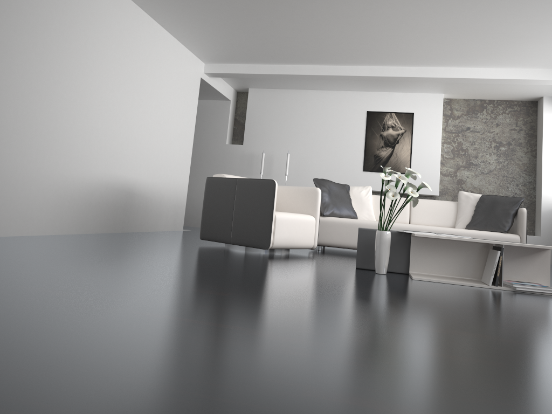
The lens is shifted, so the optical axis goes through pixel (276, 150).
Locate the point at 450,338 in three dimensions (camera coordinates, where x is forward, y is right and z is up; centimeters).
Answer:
(162, 59, -64)

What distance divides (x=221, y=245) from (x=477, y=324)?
10.5 ft

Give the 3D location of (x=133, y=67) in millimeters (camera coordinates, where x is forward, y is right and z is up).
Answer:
(5254, -1578, 918)

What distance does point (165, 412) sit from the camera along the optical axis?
85 cm

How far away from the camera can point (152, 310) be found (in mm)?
1622

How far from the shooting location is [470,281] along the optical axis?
335 cm

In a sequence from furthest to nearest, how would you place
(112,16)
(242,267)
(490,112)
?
(490,112), (112,16), (242,267)

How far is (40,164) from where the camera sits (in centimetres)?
395

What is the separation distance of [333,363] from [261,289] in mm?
1092

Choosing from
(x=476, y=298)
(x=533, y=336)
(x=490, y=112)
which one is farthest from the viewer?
(x=490, y=112)

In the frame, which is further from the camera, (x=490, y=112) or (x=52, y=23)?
(x=490, y=112)

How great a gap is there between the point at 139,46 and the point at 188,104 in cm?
148

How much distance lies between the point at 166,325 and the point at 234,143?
718cm

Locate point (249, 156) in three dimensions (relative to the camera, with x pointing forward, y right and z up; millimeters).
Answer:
(8182, -451, -104)

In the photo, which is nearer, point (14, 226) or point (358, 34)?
point (14, 226)

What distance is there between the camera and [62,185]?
4232mm

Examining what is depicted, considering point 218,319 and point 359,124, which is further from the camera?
point 359,124

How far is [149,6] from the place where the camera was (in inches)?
207

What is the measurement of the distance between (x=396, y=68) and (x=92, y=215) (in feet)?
14.0

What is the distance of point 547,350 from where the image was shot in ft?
5.18

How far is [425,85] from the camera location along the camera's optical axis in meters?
7.24

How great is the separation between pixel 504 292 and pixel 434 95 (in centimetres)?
504

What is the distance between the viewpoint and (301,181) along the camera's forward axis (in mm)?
7909
